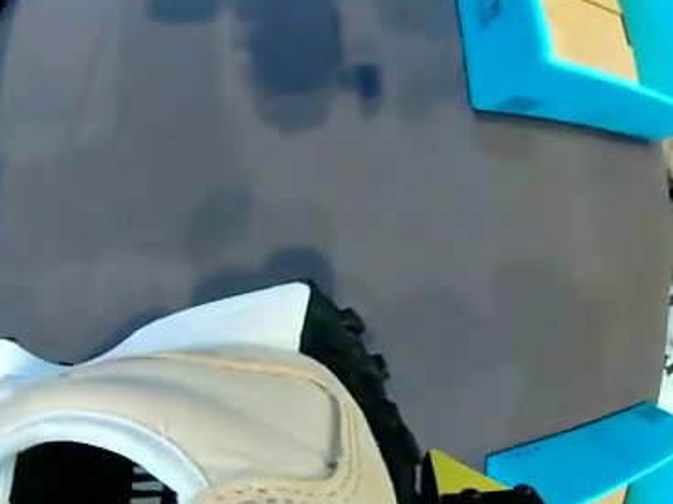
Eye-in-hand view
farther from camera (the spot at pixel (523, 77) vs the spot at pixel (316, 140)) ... The spot at pixel (316, 140)
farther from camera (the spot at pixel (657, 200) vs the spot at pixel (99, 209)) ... The spot at pixel (657, 200)
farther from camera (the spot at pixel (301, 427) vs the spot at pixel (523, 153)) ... The spot at pixel (523, 153)
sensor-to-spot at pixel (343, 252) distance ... 14.8in
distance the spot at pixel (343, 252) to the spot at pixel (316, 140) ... 4.5in
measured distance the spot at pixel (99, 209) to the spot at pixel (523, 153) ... 18.2in
